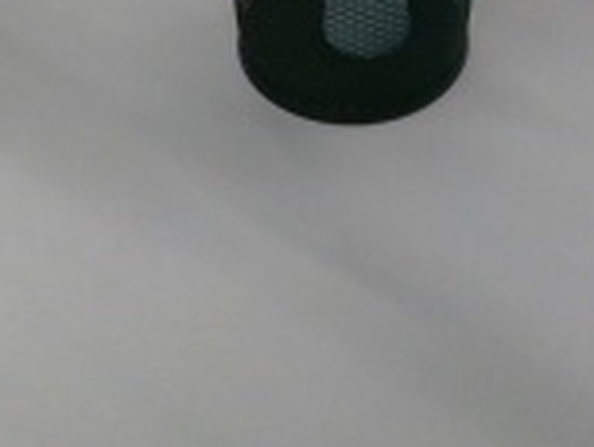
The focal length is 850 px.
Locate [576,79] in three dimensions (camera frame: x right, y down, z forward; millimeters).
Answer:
(95, -50, 296)

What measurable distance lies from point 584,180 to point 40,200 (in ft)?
0.573

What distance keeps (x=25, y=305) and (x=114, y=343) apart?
0.107 feet

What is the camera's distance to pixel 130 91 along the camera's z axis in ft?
0.991

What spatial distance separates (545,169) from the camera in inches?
10.83

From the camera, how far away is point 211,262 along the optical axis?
259mm

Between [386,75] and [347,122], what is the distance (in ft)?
0.077

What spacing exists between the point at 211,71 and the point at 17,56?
0.255ft

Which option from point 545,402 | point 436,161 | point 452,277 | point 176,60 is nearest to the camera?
point 545,402

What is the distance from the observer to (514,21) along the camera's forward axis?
31.4cm

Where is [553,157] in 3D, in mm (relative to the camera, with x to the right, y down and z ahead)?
(82, -22, 278)

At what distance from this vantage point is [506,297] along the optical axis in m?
0.250

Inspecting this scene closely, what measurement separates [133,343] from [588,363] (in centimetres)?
12.5

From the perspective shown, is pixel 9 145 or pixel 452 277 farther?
pixel 9 145

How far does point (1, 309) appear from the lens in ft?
0.828

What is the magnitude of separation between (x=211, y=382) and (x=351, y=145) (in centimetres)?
9.4

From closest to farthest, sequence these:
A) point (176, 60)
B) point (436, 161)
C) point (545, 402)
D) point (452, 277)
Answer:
point (545, 402) < point (452, 277) < point (436, 161) < point (176, 60)

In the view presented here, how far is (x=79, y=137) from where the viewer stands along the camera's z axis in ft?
0.952

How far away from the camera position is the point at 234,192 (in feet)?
0.901

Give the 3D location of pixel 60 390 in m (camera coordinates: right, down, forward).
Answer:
(-0.067, 0.047, 0.237)

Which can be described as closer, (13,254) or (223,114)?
(13,254)

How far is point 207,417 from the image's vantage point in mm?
232

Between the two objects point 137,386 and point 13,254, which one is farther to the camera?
point 13,254
